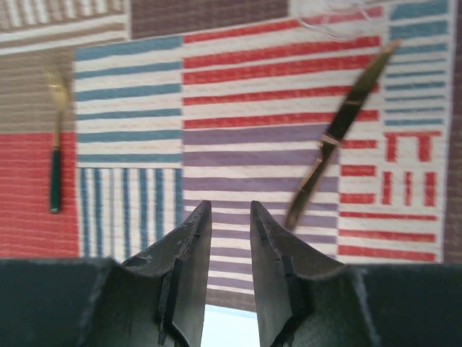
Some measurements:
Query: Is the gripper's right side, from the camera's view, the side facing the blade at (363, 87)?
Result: yes
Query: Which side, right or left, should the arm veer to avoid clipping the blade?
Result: left
